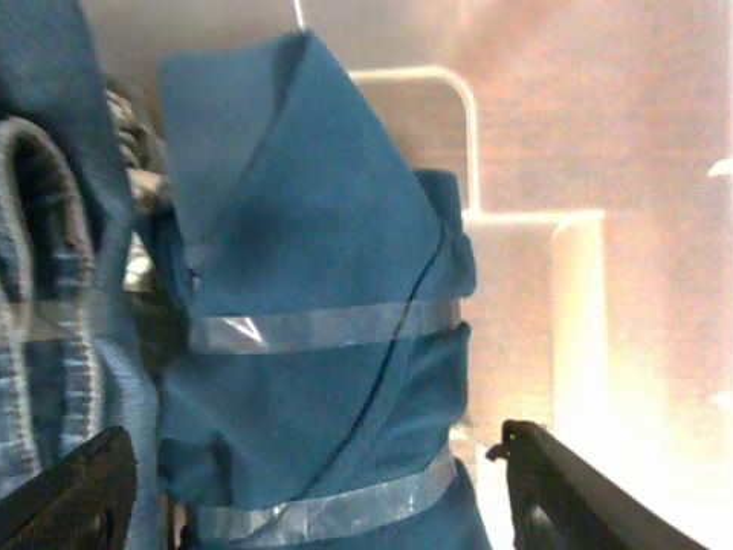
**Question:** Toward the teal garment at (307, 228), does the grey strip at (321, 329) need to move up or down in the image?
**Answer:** Up

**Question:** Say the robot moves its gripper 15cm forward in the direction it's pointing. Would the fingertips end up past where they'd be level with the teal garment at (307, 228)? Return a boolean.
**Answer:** True

